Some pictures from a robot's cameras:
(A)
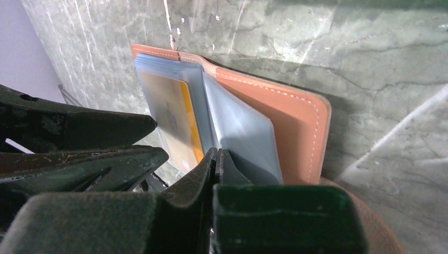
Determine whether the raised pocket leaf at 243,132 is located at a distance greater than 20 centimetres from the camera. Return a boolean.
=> False
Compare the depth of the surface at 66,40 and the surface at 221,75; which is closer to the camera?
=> surface at 221,75
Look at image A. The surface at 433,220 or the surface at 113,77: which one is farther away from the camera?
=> surface at 113,77
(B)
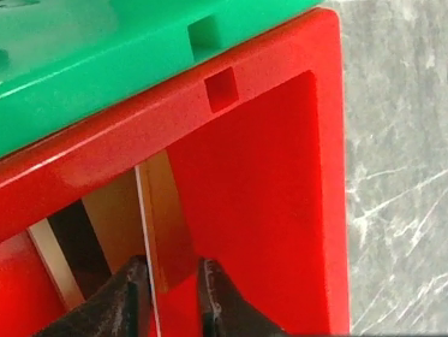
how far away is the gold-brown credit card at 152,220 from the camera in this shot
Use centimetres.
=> 19.3
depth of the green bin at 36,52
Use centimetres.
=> 8.7
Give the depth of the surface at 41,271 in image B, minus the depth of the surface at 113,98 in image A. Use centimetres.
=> -12.0
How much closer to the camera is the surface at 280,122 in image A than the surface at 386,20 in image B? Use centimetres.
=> 15.8
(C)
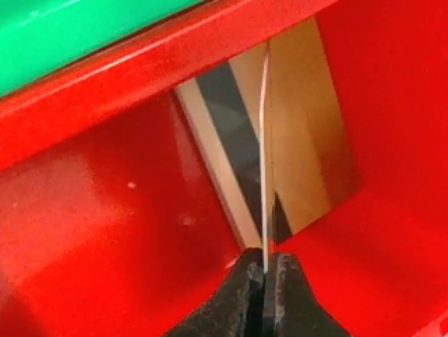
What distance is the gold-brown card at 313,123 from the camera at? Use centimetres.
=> 22.2
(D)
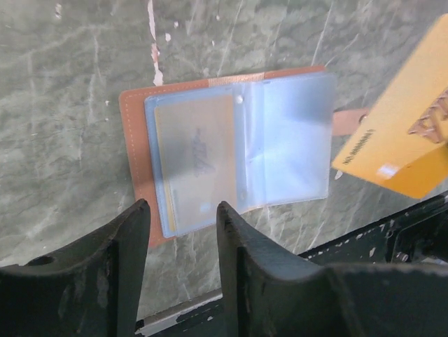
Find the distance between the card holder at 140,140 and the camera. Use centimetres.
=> 17.5
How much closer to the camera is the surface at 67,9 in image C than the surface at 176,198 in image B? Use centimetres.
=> 9.1
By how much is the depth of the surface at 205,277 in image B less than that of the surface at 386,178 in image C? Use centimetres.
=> 9.9
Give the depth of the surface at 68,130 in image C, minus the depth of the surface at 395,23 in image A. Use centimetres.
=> 4.4
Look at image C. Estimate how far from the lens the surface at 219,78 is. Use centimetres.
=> 19.9
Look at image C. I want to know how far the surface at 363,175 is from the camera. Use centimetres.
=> 23.5
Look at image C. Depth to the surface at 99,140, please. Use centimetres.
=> 19.4
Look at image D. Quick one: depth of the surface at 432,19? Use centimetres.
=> 30.7
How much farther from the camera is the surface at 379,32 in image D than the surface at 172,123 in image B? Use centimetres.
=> 17.8
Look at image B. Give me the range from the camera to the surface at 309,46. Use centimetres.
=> 11.1
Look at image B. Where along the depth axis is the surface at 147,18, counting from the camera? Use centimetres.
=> 9.4
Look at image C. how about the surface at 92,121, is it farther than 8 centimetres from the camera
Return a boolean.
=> True
